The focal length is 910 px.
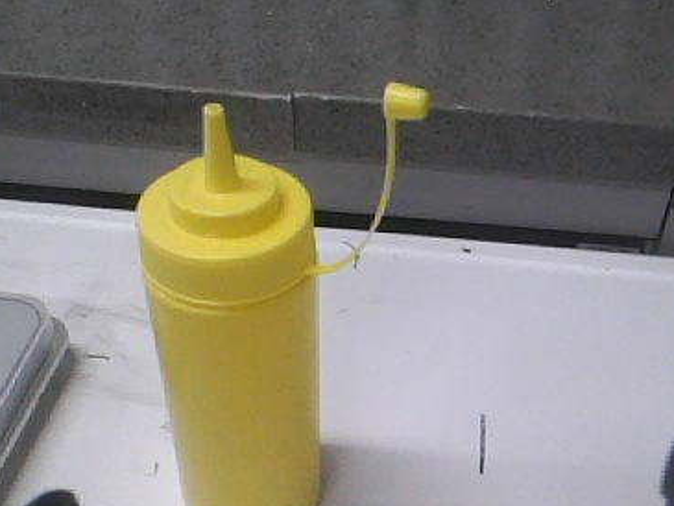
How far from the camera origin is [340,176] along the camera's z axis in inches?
21.99

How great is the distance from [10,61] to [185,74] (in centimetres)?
10.5

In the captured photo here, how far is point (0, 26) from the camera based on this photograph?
58.6 centimetres

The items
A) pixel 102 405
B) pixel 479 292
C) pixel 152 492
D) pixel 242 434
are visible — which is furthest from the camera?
pixel 479 292

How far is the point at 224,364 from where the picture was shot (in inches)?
12.57

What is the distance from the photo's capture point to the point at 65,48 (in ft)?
1.849

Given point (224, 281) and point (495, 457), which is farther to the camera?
point (495, 457)

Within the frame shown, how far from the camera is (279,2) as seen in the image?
622 millimetres

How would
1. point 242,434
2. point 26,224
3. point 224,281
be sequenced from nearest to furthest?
1. point 224,281
2. point 242,434
3. point 26,224

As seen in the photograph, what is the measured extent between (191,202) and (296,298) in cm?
4.9

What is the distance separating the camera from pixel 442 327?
0.507 metres

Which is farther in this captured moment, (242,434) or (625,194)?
(625,194)

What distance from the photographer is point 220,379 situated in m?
0.324

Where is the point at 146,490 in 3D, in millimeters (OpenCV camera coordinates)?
(-88, 110, 418)

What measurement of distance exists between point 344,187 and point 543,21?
0.174 m

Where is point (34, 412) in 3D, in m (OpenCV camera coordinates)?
(-0.151, 0.080, 0.457)

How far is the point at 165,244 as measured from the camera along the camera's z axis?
0.977 ft

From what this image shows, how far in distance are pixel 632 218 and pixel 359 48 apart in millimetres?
197

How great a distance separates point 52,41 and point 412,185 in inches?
9.32

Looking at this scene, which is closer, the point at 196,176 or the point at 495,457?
the point at 196,176

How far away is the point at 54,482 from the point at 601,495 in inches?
9.97

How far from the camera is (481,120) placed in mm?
509

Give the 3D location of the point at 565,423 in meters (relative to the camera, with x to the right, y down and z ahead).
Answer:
(0.115, 0.086, 0.451)
